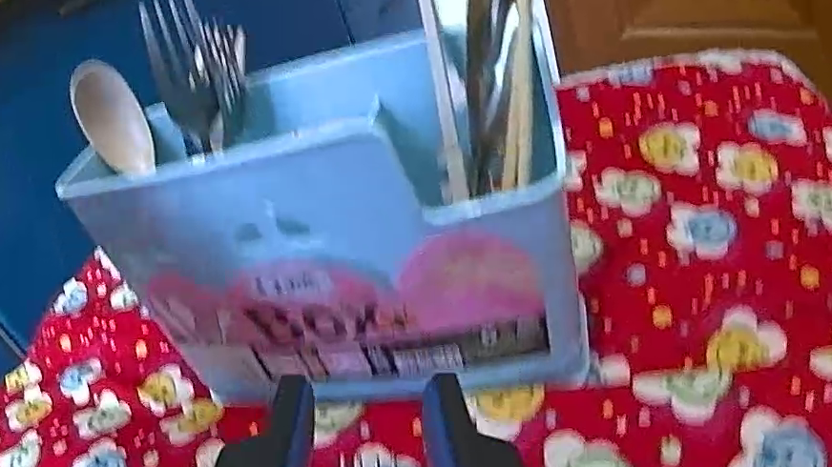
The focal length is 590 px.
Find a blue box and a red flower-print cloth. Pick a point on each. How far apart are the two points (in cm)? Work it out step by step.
Blue box: at (312, 251), depth: about 19.2 cm
Red flower-print cloth: at (789, 384), depth: about 17.1 cm
Difference in the image plane: about 18.1 cm
Depth difference = 19.2 - 17.1 = 2.1 cm
Distance = sqrt(difference in the image plane^2 + depth difference^2) = sqrt(18.1^2 + 2.1^2) = 18.2 cm
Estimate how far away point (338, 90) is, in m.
0.225
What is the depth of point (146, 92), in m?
0.743
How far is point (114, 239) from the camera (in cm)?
22.1
